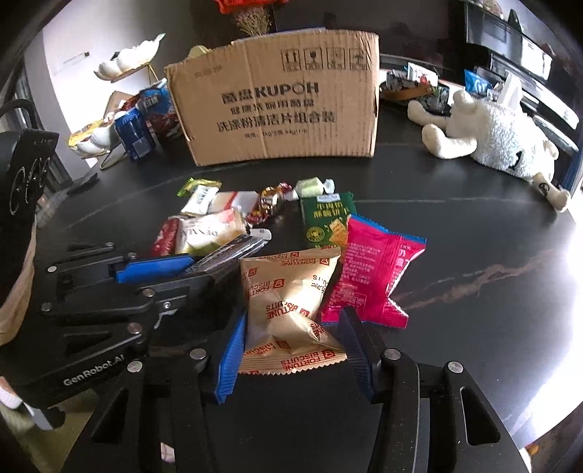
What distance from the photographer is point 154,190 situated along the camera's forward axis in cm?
27.0

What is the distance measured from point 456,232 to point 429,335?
10.8 cm

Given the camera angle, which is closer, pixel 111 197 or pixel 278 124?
pixel 278 124

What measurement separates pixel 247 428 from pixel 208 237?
14.6 centimetres

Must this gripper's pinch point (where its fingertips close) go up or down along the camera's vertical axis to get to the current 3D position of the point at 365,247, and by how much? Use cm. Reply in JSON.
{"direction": "up", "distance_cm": 3.8}

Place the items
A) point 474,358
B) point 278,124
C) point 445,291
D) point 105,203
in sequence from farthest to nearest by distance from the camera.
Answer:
point 105,203
point 278,124
point 445,291
point 474,358

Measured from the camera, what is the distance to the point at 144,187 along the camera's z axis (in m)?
0.284

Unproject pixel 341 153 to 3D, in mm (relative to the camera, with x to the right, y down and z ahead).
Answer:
(55, -114, 242)

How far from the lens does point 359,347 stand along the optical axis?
0.082 metres

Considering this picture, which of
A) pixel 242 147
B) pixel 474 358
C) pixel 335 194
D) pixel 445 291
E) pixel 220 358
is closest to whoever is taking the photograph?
pixel 220 358

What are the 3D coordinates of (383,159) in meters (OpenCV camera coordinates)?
(0.110, -0.112, 0.246)

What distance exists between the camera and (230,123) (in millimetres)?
217

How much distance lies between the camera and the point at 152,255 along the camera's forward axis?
0.579 feet

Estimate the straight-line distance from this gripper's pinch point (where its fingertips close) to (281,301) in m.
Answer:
0.030

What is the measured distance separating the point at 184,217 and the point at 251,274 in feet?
0.396

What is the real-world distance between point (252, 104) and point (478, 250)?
267mm

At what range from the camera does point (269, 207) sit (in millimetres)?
193

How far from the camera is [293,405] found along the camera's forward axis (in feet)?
0.371

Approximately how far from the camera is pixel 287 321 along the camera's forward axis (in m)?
0.098

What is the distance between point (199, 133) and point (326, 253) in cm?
21.9

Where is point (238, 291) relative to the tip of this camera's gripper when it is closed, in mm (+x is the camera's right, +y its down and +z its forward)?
(-44, -6, 34)

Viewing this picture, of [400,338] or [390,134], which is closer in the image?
[400,338]

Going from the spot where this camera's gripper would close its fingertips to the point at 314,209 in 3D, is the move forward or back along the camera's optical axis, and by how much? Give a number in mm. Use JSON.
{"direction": "forward", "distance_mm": 60}

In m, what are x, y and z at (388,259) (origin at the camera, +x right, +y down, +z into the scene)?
(0.056, 0.006, 0.127)

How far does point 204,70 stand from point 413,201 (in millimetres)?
253

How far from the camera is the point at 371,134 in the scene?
0.708ft

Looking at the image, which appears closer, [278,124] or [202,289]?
[202,289]
